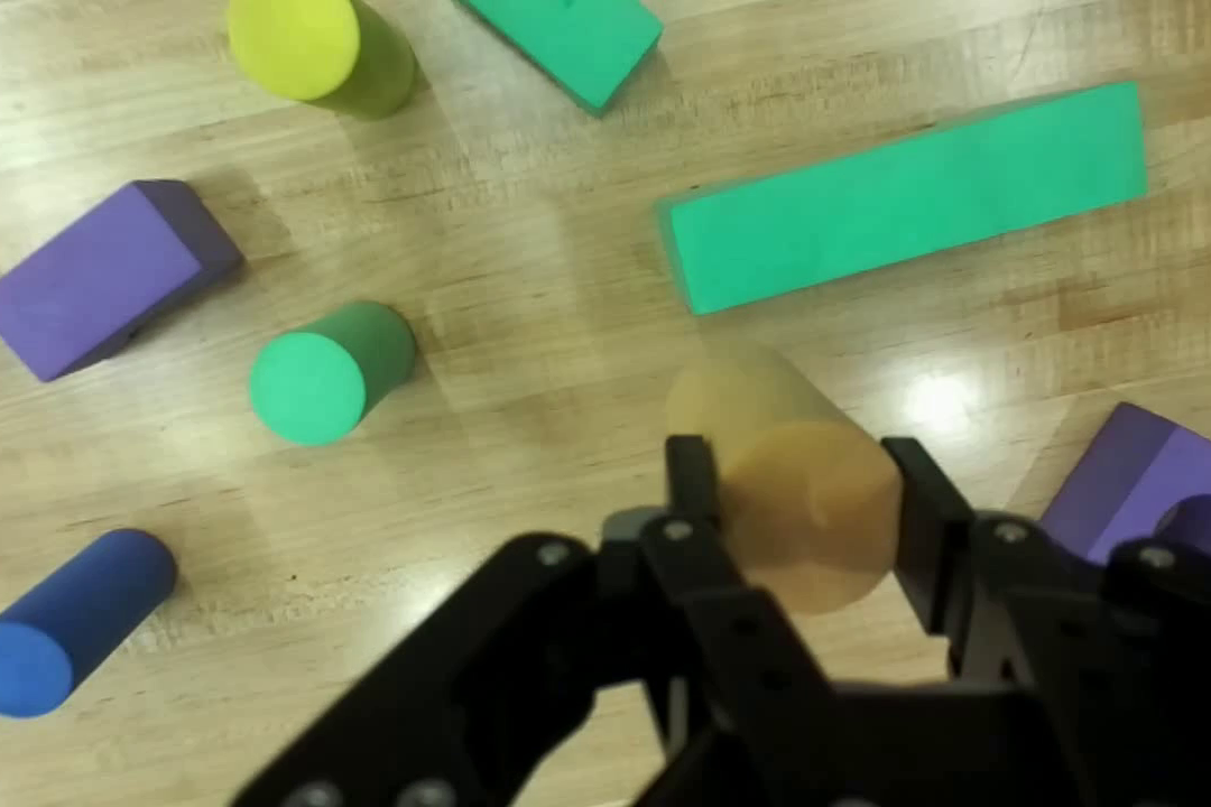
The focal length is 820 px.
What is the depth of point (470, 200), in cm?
32.9
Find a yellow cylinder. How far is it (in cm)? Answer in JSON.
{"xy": [316, 48], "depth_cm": 24.3}
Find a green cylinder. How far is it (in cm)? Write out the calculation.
Pixel: (331, 365)
Endpoints: (309, 325), (358, 422)
Size in pixels = sqrt((358 - 309)**2 + (422 - 325)**2) = 109 px
Physical size ~ 3.5 cm
Depth = focal length * physical size / size in pixels = 820 * 3.5 / 109 = 26.3 cm
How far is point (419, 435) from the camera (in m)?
0.352
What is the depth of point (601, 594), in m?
0.117
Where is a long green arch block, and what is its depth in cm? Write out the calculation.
Pixel: (1029, 164)
Endpoints: (671, 259), (1142, 132)
Size in pixels = sqrt((1142 - 671)**2 + (259 - 132)**2) = 488 px
Physical size ~ 15.4 cm
Depth = focal length * physical size / size in pixels = 820 * 15.4 / 488 = 25.9 cm
